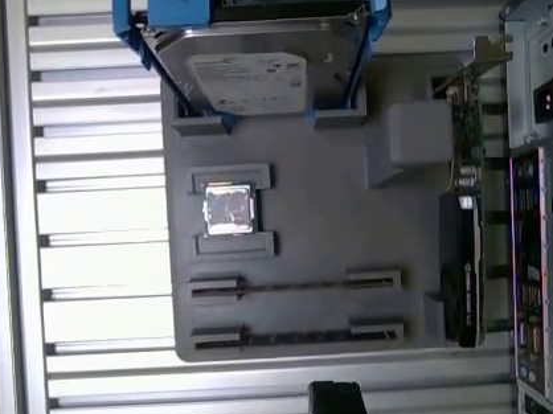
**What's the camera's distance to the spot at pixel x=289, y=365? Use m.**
about 0.372 meters

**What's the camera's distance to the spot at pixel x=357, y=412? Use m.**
about 0.135 meters

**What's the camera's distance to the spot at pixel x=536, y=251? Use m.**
about 0.326 meters

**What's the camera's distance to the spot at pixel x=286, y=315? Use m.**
about 0.366 meters

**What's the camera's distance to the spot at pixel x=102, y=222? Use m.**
about 0.381 meters

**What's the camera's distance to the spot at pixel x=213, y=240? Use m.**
about 0.361 meters

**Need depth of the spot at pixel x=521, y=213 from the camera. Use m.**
about 0.346 meters

